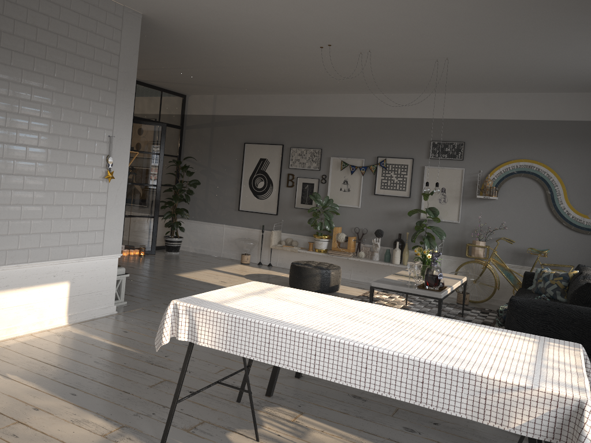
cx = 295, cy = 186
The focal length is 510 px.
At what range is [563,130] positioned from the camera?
22.6 feet

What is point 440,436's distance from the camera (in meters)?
3.07

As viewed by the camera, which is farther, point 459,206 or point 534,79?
point 459,206

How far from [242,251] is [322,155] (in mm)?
2142

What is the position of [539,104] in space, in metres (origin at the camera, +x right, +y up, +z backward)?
(3.37, 1.13, -7.05)

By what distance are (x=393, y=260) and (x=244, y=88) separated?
149 inches

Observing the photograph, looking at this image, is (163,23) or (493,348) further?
(163,23)

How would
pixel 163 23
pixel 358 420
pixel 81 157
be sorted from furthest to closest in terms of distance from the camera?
pixel 163 23, pixel 81 157, pixel 358 420

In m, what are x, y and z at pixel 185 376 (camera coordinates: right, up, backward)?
(-0.78, -1.35, -3.63)

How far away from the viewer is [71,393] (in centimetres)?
320

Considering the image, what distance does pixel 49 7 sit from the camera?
419cm

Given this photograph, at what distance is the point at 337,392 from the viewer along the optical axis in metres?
3.59

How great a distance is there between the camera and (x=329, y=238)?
26.9ft

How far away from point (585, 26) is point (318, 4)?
2288 mm

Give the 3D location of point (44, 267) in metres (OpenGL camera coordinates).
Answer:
(-2.15, -0.69, -4.36)

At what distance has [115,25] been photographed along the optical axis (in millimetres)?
4798

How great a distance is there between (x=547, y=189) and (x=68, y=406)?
247 inches

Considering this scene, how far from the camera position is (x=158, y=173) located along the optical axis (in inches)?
350

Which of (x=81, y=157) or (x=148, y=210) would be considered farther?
(x=148, y=210)

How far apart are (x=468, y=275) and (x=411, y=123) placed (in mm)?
2443

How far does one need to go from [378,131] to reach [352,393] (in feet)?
16.9

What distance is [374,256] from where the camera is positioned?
785 cm

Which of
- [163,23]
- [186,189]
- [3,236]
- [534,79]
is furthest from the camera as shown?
[186,189]
